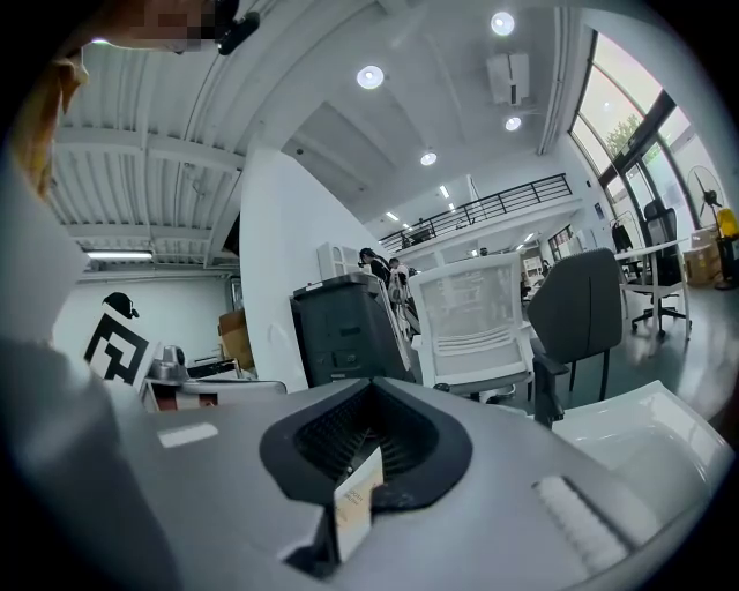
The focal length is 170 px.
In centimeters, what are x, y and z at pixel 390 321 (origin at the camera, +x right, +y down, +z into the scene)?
(13.3, 20.9, 120.1)

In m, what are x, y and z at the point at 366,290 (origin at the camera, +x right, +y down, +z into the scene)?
(-0.031, -0.009, 1.019)

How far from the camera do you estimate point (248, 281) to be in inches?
38.99

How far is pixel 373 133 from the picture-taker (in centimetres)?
385.0

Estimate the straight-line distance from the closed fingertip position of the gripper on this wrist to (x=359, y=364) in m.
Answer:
0.899

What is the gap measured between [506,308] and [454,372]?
333 millimetres

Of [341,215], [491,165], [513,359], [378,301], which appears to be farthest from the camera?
[491,165]

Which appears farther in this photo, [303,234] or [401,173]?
[401,173]

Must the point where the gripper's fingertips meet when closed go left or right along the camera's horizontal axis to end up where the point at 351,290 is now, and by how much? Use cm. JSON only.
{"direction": "left", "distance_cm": 10.9}

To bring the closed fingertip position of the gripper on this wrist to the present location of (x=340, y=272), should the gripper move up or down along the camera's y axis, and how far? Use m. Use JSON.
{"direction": "up", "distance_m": 0.331}

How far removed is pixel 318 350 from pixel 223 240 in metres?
2.610

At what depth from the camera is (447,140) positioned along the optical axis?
398.1 centimetres

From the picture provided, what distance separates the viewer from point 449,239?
5.111 m

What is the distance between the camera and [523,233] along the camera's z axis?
13.560 feet

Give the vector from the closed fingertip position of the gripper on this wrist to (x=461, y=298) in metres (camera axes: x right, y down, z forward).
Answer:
(0.351, -0.028, 0.517)

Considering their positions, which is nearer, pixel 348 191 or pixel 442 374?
pixel 442 374

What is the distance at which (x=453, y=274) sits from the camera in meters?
0.590

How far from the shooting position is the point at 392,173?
17.053ft

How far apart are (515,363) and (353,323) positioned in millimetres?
796

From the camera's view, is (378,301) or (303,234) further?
(303,234)

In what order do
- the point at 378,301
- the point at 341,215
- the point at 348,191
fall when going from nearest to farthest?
1. the point at 378,301
2. the point at 341,215
3. the point at 348,191

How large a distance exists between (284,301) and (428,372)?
93.4 cm

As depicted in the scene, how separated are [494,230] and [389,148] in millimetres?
3949

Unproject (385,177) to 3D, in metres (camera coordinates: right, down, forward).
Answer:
(0.454, -3.957, 5.332)

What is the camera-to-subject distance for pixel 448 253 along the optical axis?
216.65 inches

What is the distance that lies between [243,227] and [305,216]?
1.579 m

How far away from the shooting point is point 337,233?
301.8 cm
